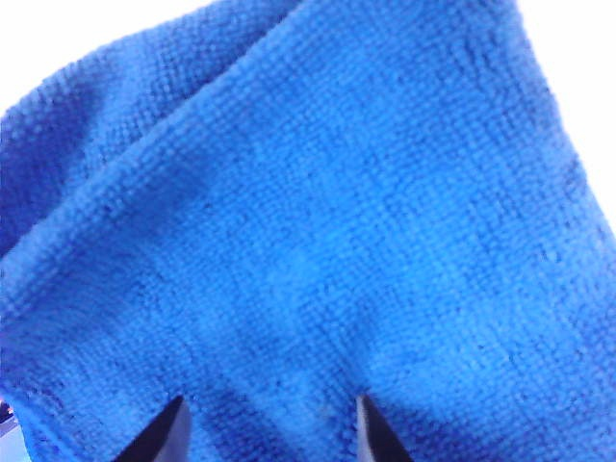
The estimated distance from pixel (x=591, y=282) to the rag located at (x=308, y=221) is 6.3 cm.
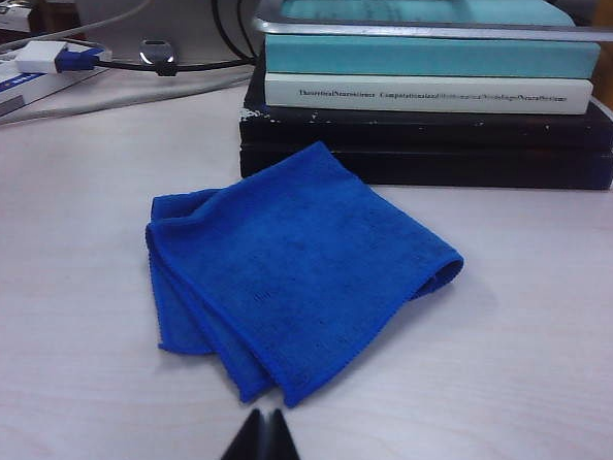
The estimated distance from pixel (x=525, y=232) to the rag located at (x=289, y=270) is 17.9 cm.
